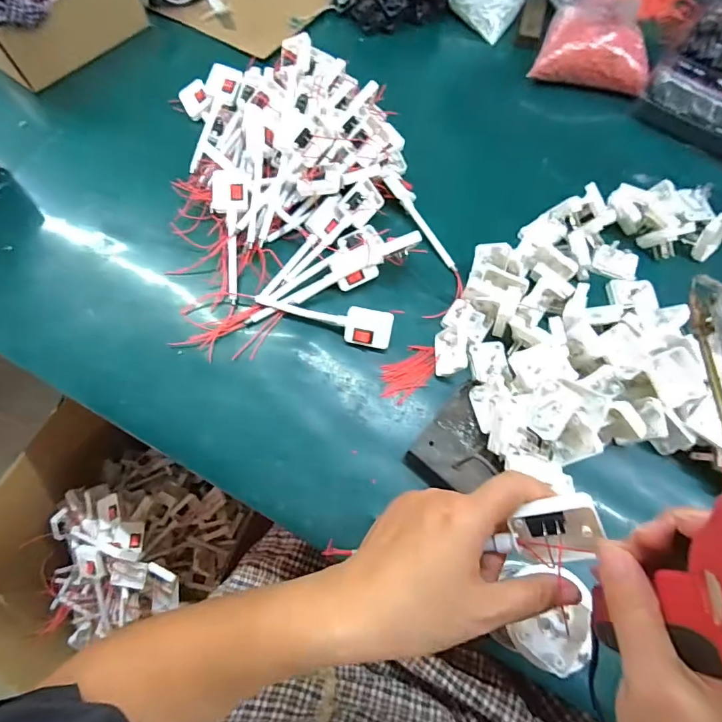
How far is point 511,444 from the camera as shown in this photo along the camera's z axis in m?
0.385

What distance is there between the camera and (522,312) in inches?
17.77

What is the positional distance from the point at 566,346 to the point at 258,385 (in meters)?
0.311

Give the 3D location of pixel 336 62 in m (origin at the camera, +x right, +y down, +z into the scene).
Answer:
(-0.033, -0.383, 0.537)

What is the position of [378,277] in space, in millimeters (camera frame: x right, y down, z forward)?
(20, -96, 489)

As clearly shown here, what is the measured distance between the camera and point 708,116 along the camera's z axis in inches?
21.26

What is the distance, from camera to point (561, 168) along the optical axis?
0.707 m

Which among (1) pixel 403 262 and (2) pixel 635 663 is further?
(1) pixel 403 262

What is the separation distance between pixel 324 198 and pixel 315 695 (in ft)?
1.643

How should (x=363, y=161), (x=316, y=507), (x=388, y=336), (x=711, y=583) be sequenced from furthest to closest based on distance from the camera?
(x=363, y=161), (x=388, y=336), (x=316, y=507), (x=711, y=583)

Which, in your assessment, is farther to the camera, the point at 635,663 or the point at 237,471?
the point at 237,471

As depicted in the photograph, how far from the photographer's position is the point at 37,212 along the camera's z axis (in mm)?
518

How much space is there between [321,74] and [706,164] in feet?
1.725

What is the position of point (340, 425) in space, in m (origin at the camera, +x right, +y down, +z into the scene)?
(-0.021, 0.064, 0.423)

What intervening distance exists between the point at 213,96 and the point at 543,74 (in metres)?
0.459

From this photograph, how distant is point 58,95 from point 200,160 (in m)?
0.304

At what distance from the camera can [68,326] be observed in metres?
0.456

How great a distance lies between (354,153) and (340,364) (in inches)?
9.78

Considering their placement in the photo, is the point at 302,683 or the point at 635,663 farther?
the point at 302,683

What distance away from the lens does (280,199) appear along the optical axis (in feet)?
1.609

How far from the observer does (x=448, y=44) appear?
0.708 m

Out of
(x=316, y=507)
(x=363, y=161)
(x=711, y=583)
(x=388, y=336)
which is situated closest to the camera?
(x=711, y=583)

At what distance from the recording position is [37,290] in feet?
1.565
